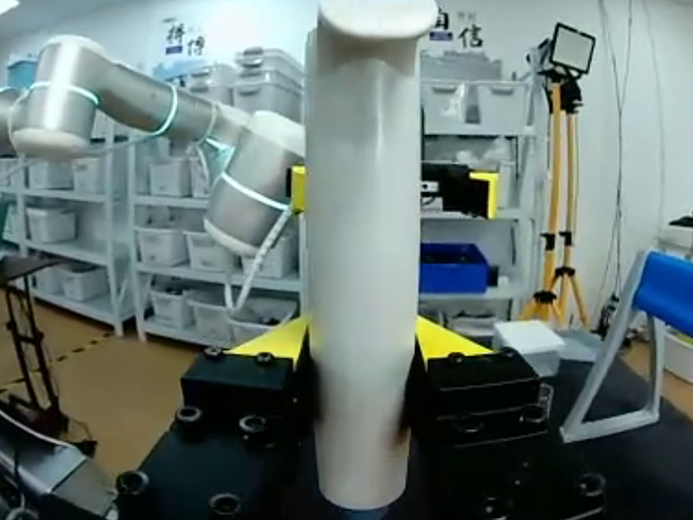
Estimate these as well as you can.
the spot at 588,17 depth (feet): 6.5
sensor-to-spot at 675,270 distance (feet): 1.0
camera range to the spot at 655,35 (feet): 6.2
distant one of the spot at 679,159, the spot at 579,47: spot at 679,159
